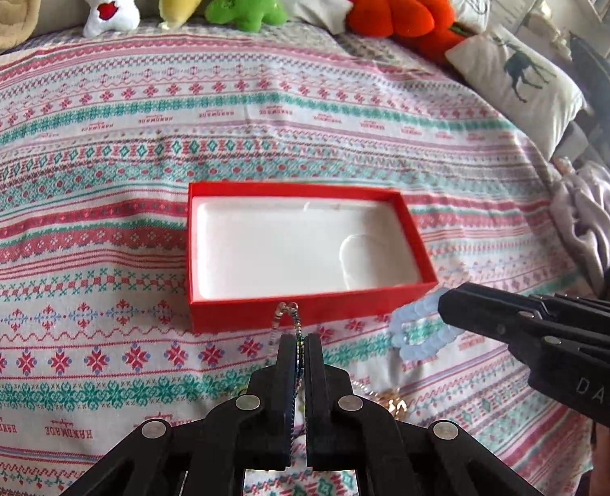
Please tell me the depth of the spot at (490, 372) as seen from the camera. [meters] It's roughly 0.248 meters from the lens.
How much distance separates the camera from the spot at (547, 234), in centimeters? The depth is 38.9 centimeters.
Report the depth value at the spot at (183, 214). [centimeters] Looks like 24.7 centimeters.
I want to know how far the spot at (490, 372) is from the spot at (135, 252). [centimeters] Around 35.2 centimeters.
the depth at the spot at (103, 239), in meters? About 0.198 meters from the camera.
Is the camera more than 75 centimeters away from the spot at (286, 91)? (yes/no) No
